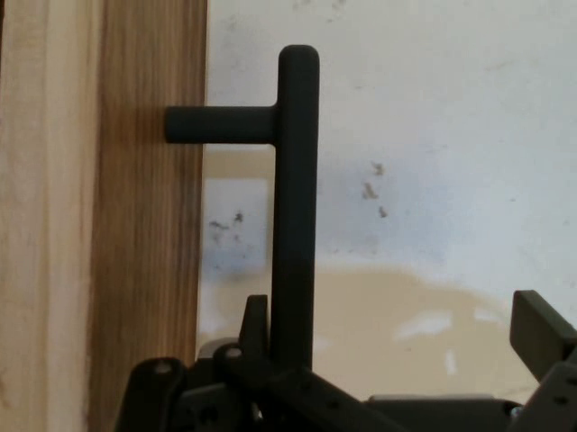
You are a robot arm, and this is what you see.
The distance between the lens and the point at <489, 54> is 253 millimeters.
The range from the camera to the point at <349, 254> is 256 millimeters.
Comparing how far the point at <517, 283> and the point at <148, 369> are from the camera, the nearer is the point at <148, 369>.
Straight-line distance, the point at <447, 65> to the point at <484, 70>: 17 millimeters.
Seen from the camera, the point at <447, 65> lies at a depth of 255 millimeters.
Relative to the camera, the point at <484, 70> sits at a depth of 253 millimeters.
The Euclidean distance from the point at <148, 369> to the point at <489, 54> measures 211 millimeters.
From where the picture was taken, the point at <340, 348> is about 253 millimeters away.
